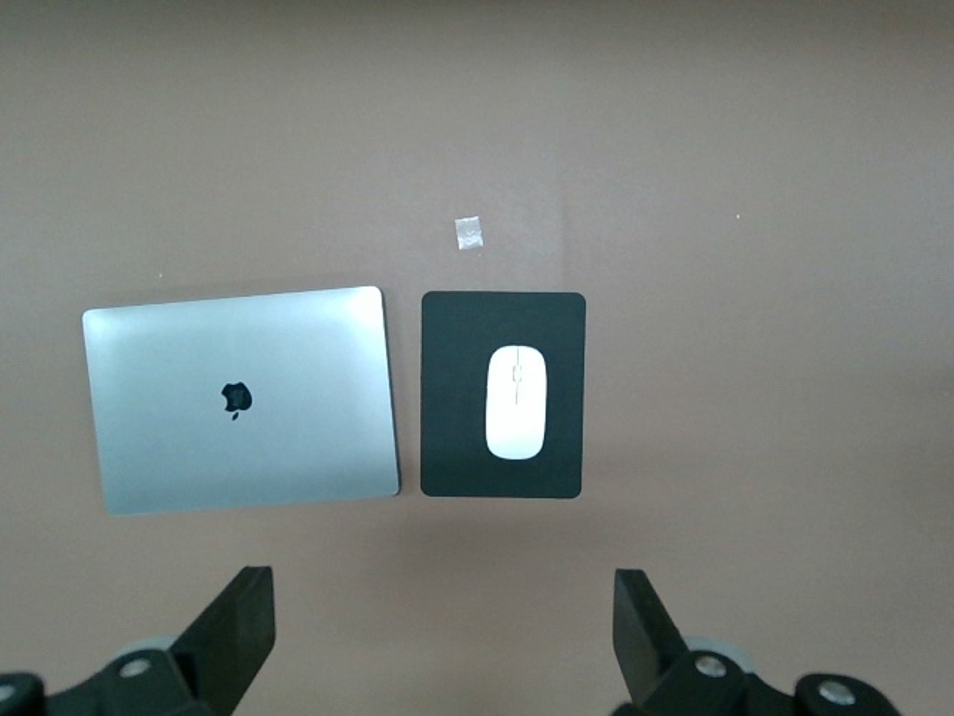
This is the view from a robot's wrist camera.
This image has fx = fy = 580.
1. Please check if the fingers are aligned to the white mouse within 4 cm. True or false?
false
2. gripper pushed 78 cm where it points... still short of the white mouse? True or false?
false
